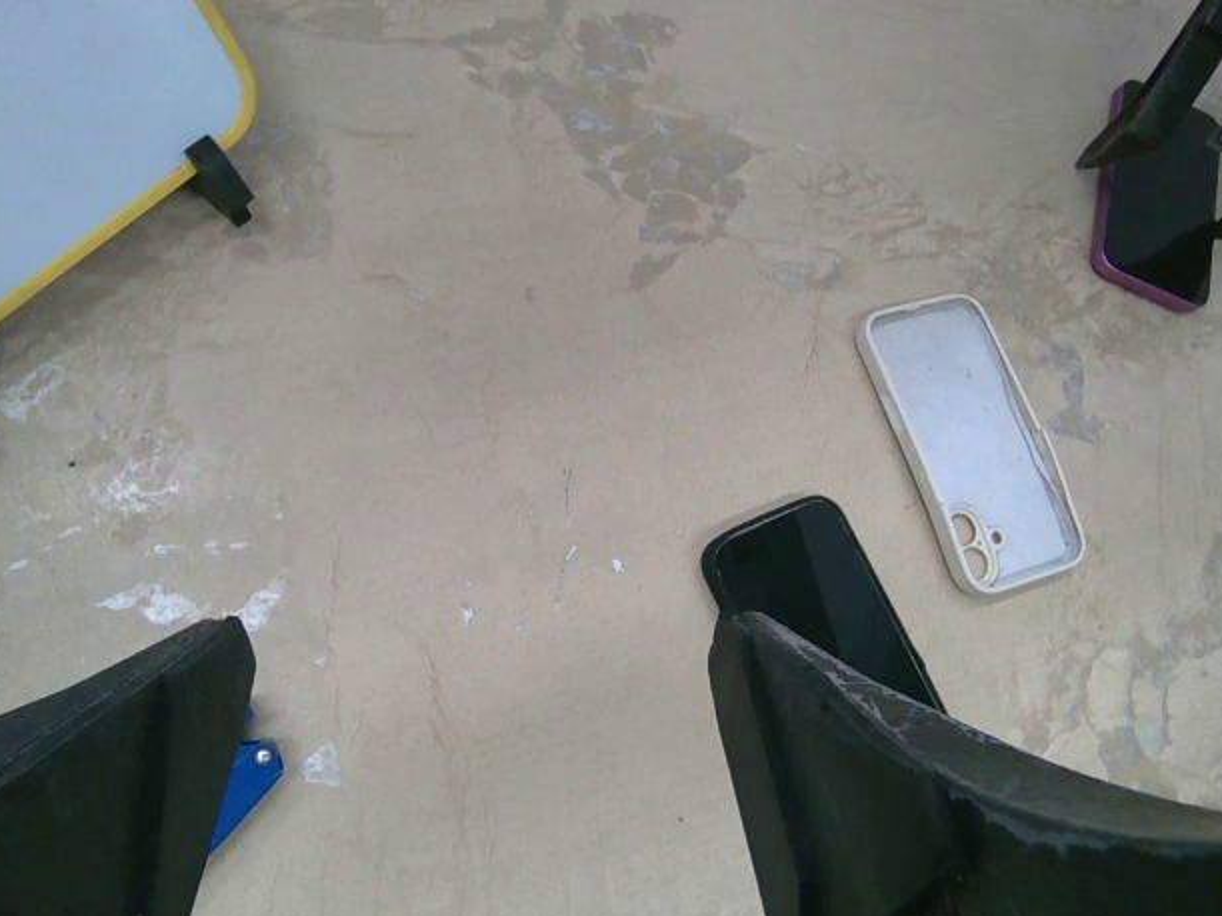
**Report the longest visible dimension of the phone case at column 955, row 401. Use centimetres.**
15.5 centimetres

